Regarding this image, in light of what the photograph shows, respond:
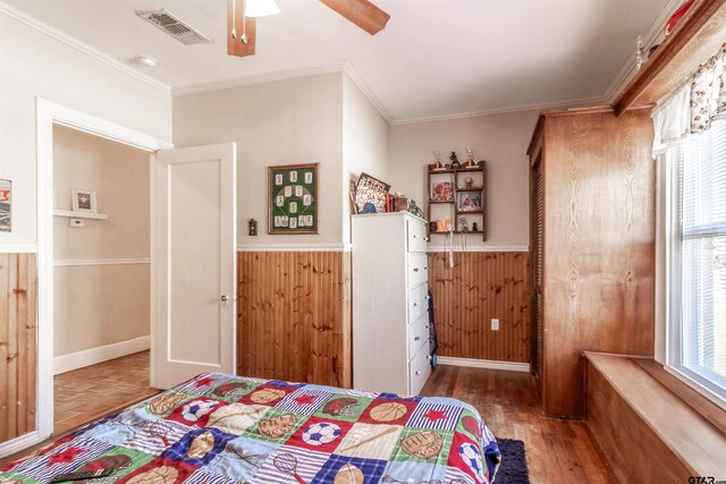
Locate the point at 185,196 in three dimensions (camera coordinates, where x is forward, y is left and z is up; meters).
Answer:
(3.11, 1.44, 0.37)

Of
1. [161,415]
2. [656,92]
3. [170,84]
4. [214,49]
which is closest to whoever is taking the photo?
[161,415]

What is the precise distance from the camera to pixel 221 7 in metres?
2.23

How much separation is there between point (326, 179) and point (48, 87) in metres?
1.87

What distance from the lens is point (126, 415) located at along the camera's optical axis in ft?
4.68

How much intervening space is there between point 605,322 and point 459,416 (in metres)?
1.70

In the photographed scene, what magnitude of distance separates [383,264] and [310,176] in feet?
2.95

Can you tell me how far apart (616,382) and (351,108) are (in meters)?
2.56

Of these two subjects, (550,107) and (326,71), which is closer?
(326,71)

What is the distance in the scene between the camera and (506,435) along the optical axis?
248cm

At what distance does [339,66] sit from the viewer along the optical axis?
9.57 ft

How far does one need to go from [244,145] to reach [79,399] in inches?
94.9

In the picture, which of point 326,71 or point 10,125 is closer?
point 10,125

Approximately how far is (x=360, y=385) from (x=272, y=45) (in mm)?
2586

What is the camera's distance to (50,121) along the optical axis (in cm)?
244

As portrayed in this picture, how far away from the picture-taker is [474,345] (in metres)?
3.96

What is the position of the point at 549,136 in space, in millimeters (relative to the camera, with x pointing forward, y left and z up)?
(2686, -1304, 737)

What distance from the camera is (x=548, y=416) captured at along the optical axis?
2.72 meters

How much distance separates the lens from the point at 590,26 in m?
2.44

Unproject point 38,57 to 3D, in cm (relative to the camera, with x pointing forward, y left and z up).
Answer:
(241, 204, 116)

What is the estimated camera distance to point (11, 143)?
2.25 meters

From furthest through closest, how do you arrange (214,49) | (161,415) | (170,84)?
(170,84) > (214,49) > (161,415)

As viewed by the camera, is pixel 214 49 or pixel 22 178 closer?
pixel 22 178
